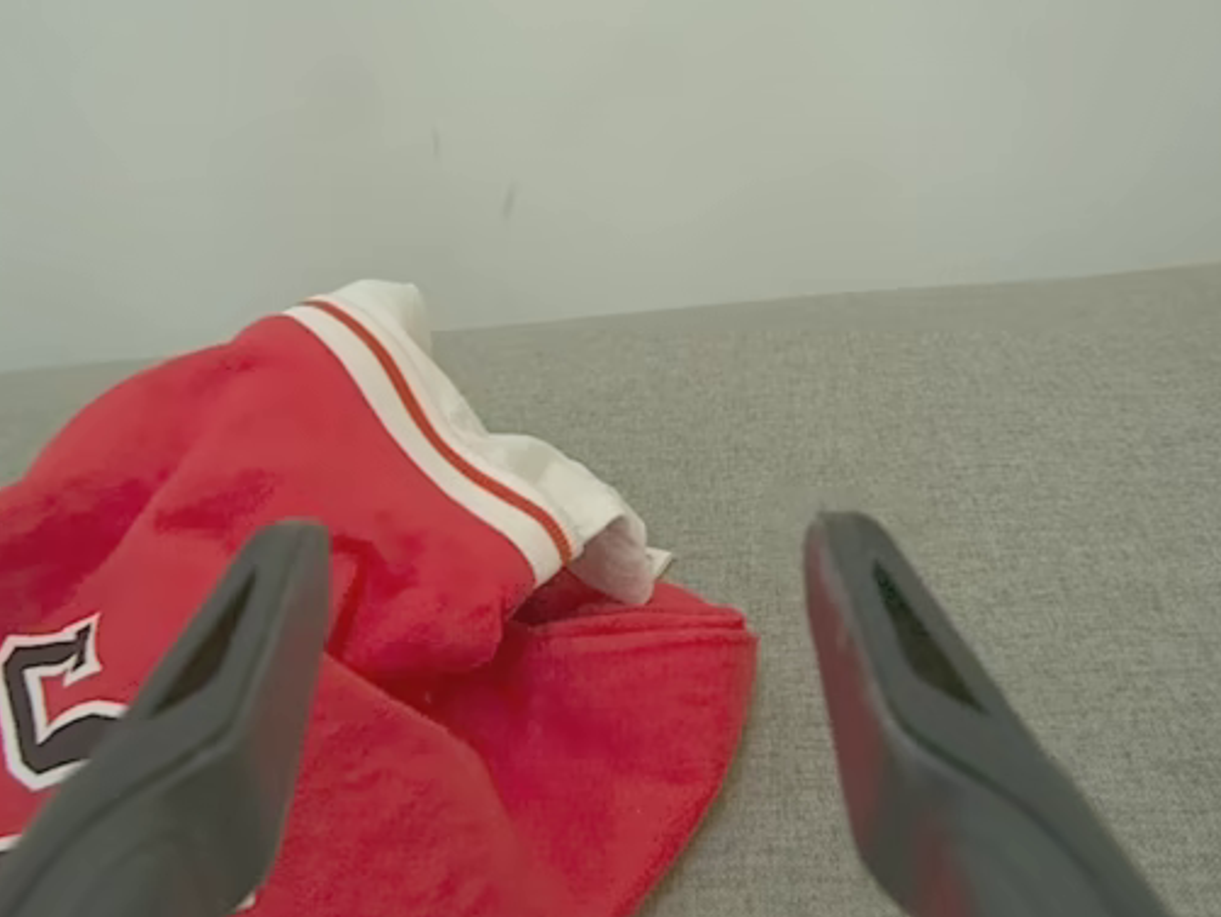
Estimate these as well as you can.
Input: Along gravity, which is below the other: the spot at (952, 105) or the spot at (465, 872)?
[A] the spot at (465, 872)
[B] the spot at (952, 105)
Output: [B] the spot at (952, 105)
